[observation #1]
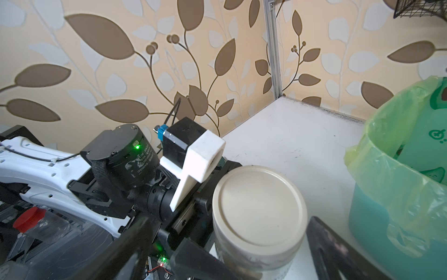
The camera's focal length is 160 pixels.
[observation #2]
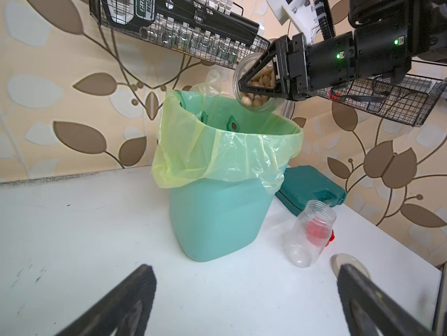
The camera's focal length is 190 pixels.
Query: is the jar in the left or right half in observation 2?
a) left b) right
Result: b)
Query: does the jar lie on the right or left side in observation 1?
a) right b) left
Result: b)
